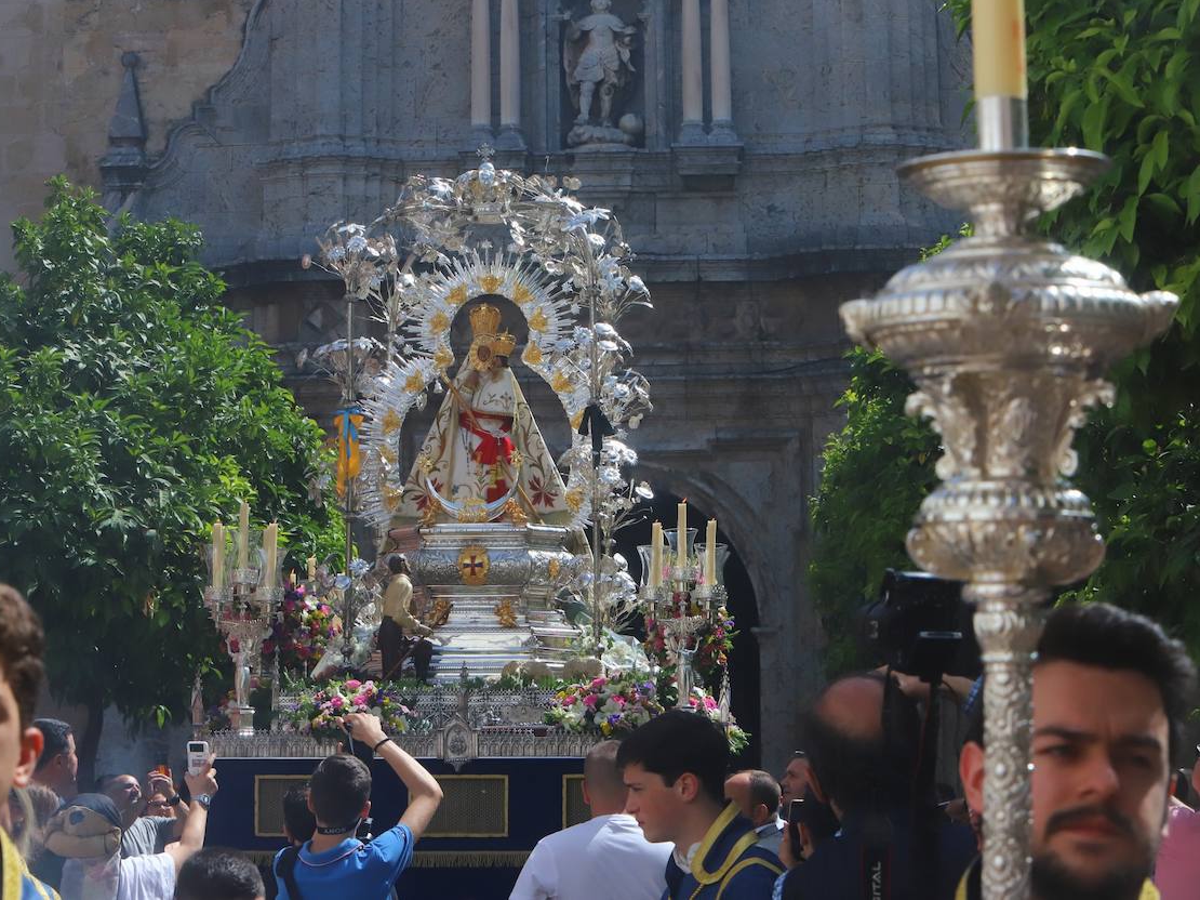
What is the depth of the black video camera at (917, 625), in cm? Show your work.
Edge pixels: (868, 625), (972, 625)
Actual size ≈ 20.5 cm
Apparent size = 972 - 868 = 104 px
Focal length ≈ 2410 px
Depth = focal length * actual size / apparent size = 2410 * 20.5 / 104 = 475.0 cm
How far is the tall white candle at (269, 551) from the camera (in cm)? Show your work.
Edge pixels: (270, 523), (269, 587)
Actual size ≈ 38.8 cm
Apparent size = sqrt((270 - 269)^2 + (587 - 523)^2) = 64 px
Depth = focal length * actual size / apparent size = 2410 * 38.8 / 64 = 1461.1 cm
